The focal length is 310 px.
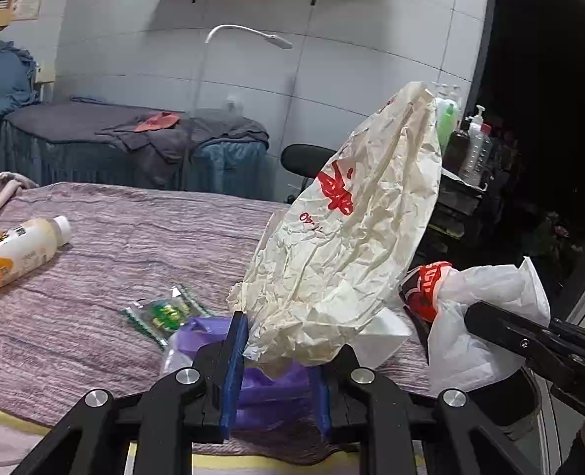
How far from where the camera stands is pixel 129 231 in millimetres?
388

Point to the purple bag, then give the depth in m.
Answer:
(271, 386), 0.192 m

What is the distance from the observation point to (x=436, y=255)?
32.74 inches

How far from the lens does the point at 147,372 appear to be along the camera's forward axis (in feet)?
0.755

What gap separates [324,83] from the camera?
1.195m

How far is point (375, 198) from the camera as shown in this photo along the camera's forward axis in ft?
0.327

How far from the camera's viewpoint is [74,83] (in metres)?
1.749

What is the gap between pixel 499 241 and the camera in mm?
2617

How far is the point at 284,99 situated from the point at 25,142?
1.310 meters

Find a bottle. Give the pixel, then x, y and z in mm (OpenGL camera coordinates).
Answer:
(21,250), at (-321, -14, -255)

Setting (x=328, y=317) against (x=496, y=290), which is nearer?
(x=328, y=317)

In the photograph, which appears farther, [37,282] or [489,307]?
[37,282]

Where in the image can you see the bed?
(128, 267)

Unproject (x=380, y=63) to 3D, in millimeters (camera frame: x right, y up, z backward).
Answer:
(370, 718, -1076)

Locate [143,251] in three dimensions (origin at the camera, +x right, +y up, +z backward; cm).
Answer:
(-19.0, -1.7, -35.8)

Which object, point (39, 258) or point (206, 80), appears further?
point (206, 80)

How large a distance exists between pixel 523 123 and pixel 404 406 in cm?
324.8

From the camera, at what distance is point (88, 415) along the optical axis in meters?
0.054

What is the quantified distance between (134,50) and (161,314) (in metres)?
1.917

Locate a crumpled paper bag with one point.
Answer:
(345, 252)

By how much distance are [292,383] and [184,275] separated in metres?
0.204
